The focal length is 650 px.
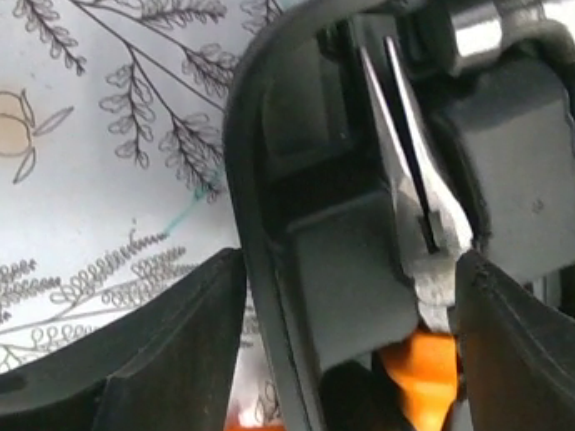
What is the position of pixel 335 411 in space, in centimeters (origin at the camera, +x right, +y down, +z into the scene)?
(1.2, 4.6, 15.5)

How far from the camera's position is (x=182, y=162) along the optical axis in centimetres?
14.8

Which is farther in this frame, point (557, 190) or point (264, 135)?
point (557, 190)

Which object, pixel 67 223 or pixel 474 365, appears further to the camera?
pixel 67 223

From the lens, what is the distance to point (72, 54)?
0.133m

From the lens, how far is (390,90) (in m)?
0.129

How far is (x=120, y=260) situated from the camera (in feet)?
0.504

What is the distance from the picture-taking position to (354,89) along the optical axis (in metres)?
0.131

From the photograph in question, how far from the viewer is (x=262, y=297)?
5.22 inches

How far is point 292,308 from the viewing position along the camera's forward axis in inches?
5.33

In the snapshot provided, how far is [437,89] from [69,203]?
8.3 cm

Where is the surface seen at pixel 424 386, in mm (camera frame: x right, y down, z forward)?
(34, 42, 158)

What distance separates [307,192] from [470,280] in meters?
0.037

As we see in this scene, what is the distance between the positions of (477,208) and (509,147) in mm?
15

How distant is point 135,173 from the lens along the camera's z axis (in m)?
0.146

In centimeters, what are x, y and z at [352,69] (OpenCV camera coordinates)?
(1.3, -3.0, 12.9)

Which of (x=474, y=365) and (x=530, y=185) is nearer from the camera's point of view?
(x=474, y=365)

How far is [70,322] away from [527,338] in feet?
0.351

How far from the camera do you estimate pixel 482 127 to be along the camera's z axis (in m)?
0.133

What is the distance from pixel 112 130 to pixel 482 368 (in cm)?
8.9

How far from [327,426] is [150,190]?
0.222 ft
